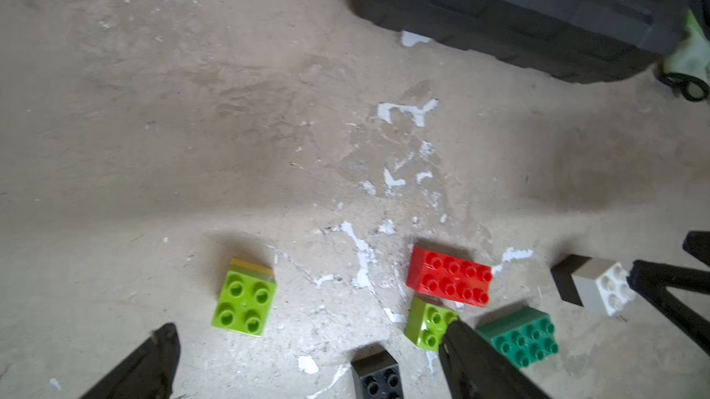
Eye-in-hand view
Question: lateral delta fingertips to the lime green brick seen at <429, 318>
In centimeters, please.
Answer: 8.6 centimeters right

Question: The long red lego brick seen at <445, 277> left of the gripper? True or false?
Answer: false

Question: Going 20 centimeters along the direction the fingers point: short of the long red lego brick seen at <445, 277> still? True or false?
Answer: false

Question: Determine the axial distance between the fingertips and the lime green brick seen at <429, 318>. In centimeters, please.
Answer: approximately 8.7 centimeters

